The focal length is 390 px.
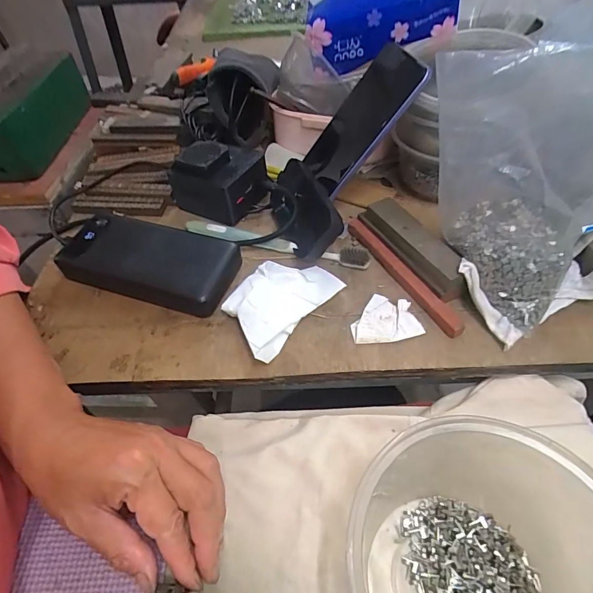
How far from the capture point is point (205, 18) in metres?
0.862

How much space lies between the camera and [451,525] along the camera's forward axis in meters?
0.244

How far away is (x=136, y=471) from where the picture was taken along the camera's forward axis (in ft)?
0.671

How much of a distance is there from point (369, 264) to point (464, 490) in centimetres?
19.0

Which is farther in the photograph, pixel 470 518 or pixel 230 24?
pixel 230 24

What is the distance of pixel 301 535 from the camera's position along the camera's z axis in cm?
23.7

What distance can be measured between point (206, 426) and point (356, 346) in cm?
13.0

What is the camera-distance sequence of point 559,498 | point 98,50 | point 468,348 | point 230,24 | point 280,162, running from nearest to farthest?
point 559,498
point 468,348
point 280,162
point 230,24
point 98,50

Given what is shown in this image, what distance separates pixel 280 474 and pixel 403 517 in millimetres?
85

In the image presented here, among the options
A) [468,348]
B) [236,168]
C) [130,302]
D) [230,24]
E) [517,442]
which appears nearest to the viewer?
[517,442]

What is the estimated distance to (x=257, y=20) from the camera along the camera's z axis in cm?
84.1

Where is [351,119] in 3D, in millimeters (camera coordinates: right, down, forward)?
(66, -215, 478)

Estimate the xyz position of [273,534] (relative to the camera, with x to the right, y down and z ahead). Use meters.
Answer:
(-0.014, 0.150, 0.239)

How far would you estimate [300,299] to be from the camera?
0.315 metres

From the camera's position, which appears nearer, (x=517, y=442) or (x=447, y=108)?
(x=517, y=442)

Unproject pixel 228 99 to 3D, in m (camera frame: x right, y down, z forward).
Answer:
(-0.077, -0.221, 0.442)

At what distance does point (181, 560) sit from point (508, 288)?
0.935 ft

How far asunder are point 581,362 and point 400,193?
0.766 feet

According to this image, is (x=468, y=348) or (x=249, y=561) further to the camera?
(x=468, y=348)

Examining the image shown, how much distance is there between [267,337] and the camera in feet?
0.927

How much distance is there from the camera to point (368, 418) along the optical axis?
0.920ft

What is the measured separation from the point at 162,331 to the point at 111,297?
6.7 centimetres

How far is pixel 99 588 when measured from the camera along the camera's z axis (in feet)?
0.737
